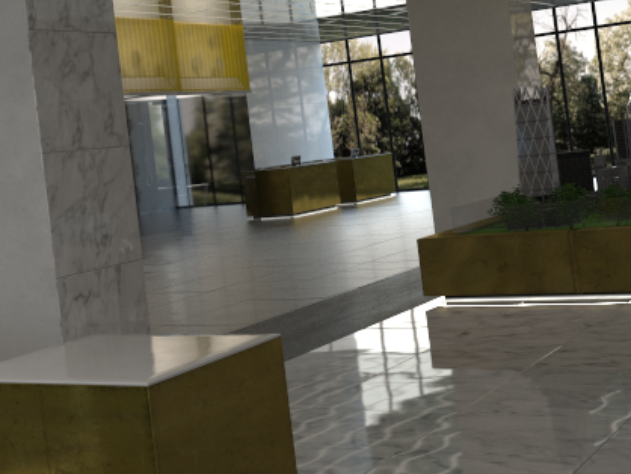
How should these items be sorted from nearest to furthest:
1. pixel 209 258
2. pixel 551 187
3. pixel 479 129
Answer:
pixel 551 187, pixel 479 129, pixel 209 258

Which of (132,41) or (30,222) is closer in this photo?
(30,222)

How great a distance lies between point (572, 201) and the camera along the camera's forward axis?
17.4 m

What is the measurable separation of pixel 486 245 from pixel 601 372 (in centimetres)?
513

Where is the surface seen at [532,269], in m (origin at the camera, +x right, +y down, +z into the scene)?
(2.48, 0.36, 17.27)

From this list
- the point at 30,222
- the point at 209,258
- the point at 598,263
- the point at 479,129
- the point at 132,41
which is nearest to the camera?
the point at 30,222

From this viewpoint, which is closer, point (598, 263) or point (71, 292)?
point (71, 292)

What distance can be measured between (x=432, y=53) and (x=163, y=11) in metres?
11.5

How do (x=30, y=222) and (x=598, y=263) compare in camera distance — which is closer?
(x=30, y=222)

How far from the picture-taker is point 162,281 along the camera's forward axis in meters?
23.5

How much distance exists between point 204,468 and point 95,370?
28.8 inches

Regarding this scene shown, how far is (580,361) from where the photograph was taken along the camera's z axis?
42.6 feet

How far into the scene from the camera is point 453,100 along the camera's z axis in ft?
75.9

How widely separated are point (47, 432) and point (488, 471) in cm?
348

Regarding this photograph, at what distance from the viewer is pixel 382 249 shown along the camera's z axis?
26.4m

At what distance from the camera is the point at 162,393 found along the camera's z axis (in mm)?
6486

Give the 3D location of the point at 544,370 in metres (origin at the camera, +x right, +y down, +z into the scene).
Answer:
(1.89, 1.15, 12.64)

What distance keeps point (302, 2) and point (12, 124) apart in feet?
84.3

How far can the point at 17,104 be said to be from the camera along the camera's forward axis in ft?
33.3

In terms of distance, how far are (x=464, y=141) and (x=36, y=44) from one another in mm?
13768

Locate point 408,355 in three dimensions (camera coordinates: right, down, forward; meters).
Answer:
(0.84, 1.17, 13.88)

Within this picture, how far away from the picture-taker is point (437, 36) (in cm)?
2311

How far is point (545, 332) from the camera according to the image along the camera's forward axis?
14.8m
